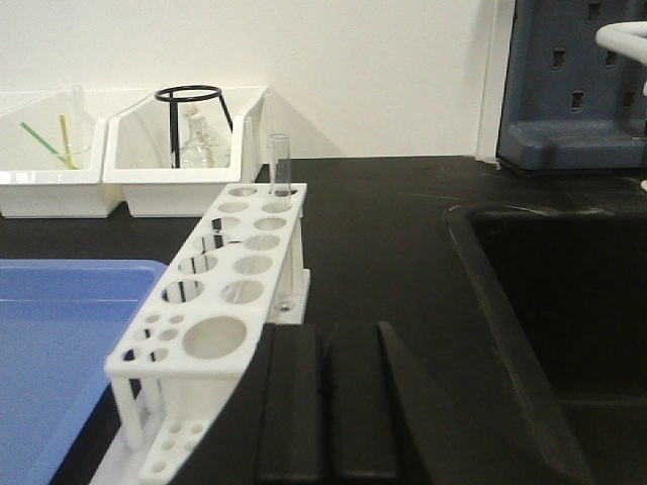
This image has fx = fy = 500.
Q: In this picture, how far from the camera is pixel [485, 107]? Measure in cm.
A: It's roughly 71.9 cm from the lens.
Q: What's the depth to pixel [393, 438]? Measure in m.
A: 0.078 m from the camera.
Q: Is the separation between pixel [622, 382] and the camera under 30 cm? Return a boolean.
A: False
